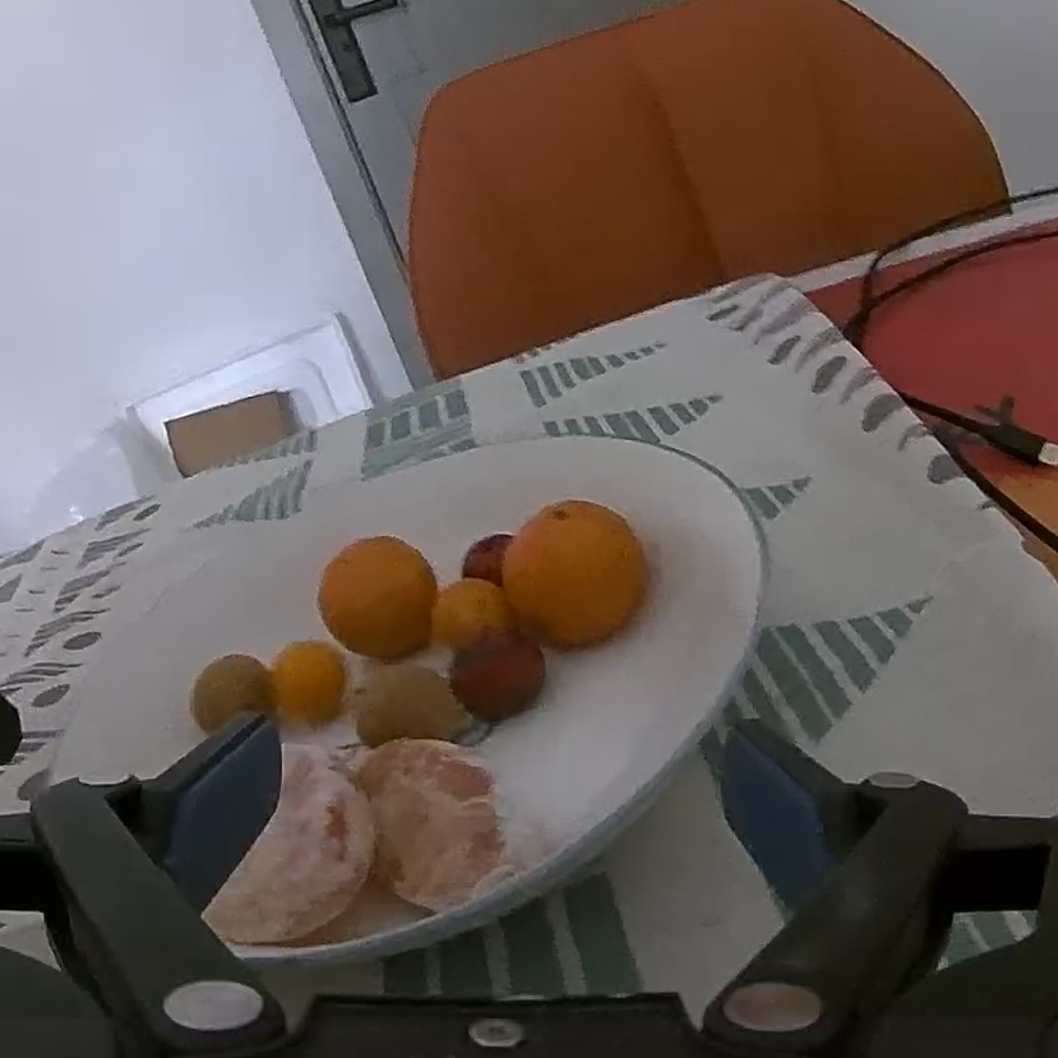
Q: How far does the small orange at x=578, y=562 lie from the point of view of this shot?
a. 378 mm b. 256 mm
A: b.
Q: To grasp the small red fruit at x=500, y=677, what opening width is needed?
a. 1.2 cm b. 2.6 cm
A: b.
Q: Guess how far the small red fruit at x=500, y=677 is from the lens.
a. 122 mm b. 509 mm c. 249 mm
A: c.
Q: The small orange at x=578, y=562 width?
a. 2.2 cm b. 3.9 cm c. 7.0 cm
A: b.
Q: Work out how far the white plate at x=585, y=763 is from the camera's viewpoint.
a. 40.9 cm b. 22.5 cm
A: b.
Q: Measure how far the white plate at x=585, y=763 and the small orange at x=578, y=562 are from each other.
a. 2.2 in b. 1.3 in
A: a.
